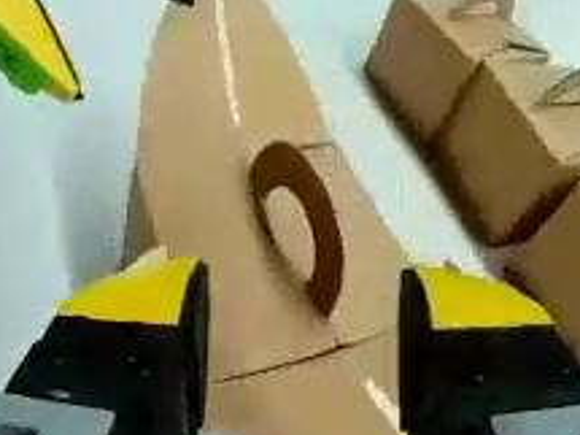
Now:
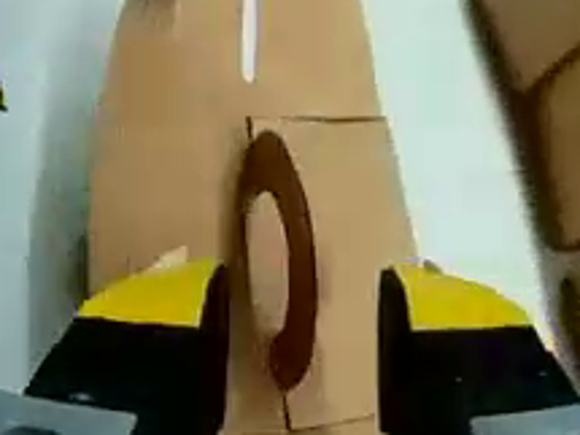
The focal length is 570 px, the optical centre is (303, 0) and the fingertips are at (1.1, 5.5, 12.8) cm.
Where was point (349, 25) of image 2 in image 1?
[299, 82]
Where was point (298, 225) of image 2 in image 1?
[317, 199]
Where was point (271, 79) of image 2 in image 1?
[253, 123]
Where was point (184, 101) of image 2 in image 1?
[195, 136]
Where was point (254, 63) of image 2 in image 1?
[248, 114]
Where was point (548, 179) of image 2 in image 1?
[467, 195]
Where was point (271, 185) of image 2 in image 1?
[283, 179]
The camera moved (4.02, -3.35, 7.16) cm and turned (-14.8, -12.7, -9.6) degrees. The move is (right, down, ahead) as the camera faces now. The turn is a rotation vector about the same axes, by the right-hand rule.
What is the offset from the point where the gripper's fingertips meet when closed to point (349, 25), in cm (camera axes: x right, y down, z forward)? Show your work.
In image 1: (299, 82)
Lens distortion: small
Corrected for the turn = (299, 82) rotated by (14.8, 12.7, 9.6) degrees = (426, -57)
Parallax in y = -57 − 25 = -82 px
Pixels from centre = -57 − 0 = -57 px
Depth = (focal length × move down − pixels from centre × move ahead) ÷ parallax = (570 × (-3.35) − (-57) × 7.16) ÷ (-82) = (-1909.5 − (-408.12)) ÷ (-82) = -1501.38 ÷ (-82) = 18.3 cm
Right of the camera = (x − centre x) × depth ÷ focal length = (349 − 303) × 18.3 ÷ 570 = 1.5 cm
Down from the camera = (y − centre y) × depth ÷ focal length = (25 − 0) × 18.3 ÷ 570 = 0.8 cm
From the fingertips = (right, down, depth) − fingertips = (1.5, 0.8, 18.3) − (1.1, 5.5, 12.8) = (0.4, -4.7, 5.5) cm
Would the fingertips close on that exact spot? no
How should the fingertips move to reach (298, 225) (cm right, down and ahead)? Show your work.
In image 1: (317, 199)
Lens distortion: large, but it has little effect on this depth
Corrected for the turn = (317, 199) rotated by (14.8, 12.7, 9.6) degrees = (421, 57)
Parallax in y = 57 − 225 = -168 px
Pixels from centre = 57 − 0 = 57 px
Depth = (focal length × move down − pixels from centre × move ahead) ÷ parallax = (570 × (-3.35) − 57 × 7.16) ÷ (-168) = (-1909.5 − 408.12) ÷ (-168) = -2317.62 ÷ (-168) = 13.8 cm
Right of the camera ≈ -0.1 cm
Down from the camera ≈ 5.8 cm
From the fingertips = (right, down, depth) − fingertips = (-0.1, 5.8, 13.8) − (1.1, 5.5, 12.8) = (-1.2, 0.3, 1.0) cm
Would the fingertips close on that exact spot? maybe
